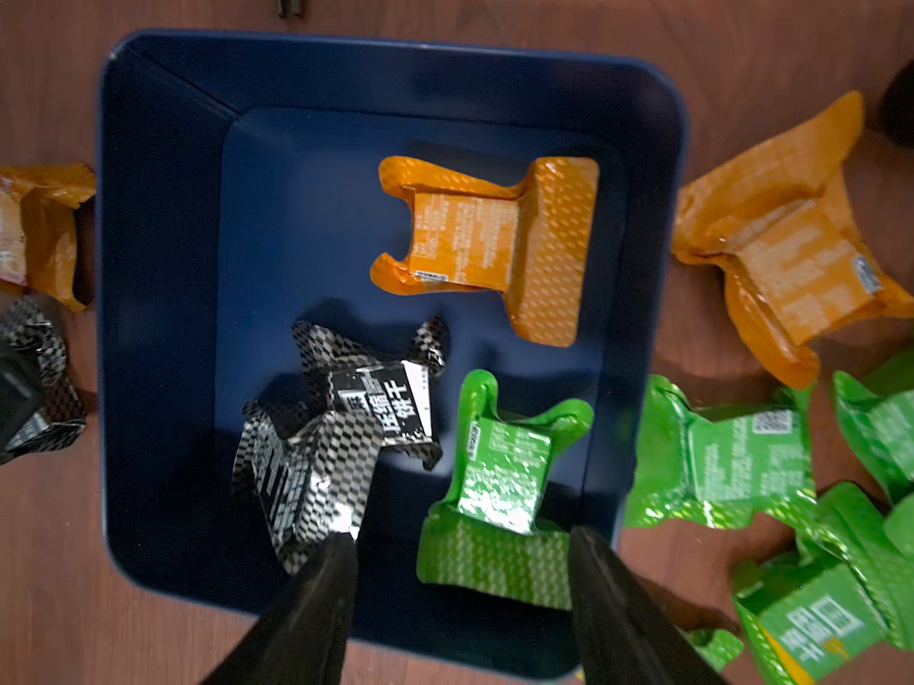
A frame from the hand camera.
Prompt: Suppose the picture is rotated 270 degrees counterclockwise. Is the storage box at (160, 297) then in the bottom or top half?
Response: top

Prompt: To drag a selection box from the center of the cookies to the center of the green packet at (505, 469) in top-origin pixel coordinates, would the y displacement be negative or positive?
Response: positive

